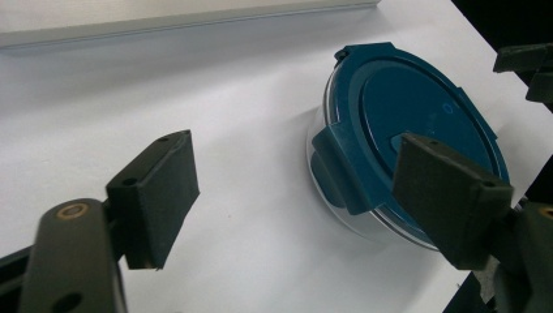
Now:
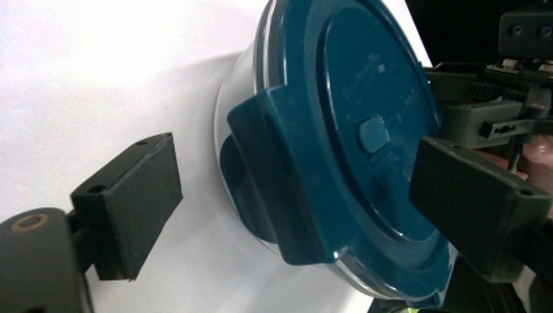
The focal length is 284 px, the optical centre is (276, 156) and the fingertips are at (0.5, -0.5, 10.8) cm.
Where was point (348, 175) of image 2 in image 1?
[384, 166]
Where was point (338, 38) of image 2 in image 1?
[373, 91]
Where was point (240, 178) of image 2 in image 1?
[322, 172]
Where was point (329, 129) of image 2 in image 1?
[369, 142]
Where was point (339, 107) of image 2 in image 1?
[375, 130]
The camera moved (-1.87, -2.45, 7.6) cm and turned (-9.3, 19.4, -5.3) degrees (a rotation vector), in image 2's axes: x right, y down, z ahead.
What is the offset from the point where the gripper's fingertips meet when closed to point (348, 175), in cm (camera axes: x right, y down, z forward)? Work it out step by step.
Match in image 1: (384, 166)
Lens distortion: small
Without the rotation = (384, 166) rotated by (9.3, -19.4, 5.3) degrees = (284, 125)
Parallax in x = 284 - 348 = -64 px
Pixels from centre = 284 - 276 = 8 px
Depth = (focal length * move right - pixels from centre * move ahead) / parallax = (284 * (-1.87) - 8 * 7.6) / (-64) = (-531.08 - 60.8) / (-64) = -591.88 / (-64) = 9.2 cm
Right of the camera = (x - centre x) * depth / focal length = (348 - 276) * 9.2 / 284 = 2.3 cm
Down from the camera = (y - centre y) * depth / focal length = (175 - 156) * 9.2 / 284 = 0.6 cm
Offset = (right, down, depth) - fingertips = (2.3, 0.6, 9.2) - (0.5, -0.5, 10.8) = (1.8, 1.1, -1.6) cm
Would closing now pinch that exact spot? yes
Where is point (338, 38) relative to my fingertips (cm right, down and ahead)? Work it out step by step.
Match in image 1: (373, 91)
Lens distortion: small
Without the rotation = (373, 91) rotated by (9.3, -19.4, 5.3) degrees = (283, 50)
Parallax in x = 283 - 338 = -55 px
Pixels from centre = 283 - 276 = 7 px
Depth = (focal length * move right - pixels from centre * move ahead) / parallax = (284 * (-1.87) - 7 * 7.6) / (-55) = (-531.08 - 53.2) / (-55) = -584.28 / (-55) = 10.6 cm
Right of the camera = (x - centre x) * depth / focal length = (338 - 276) * 10.6 / 284 = 2.3 cm
Down from the camera = (y - centre y) * depth / focal length = (38 - 156) * 10.6 / 284 = -4.4 cm
Offset = (right, down, depth) - fingertips = (2.3, -4.4, 10.6) - (0.5, -0.5, 10.8) = (1.8, -3.9, -0.2) cm
Would closing now pinch that exact spot? no
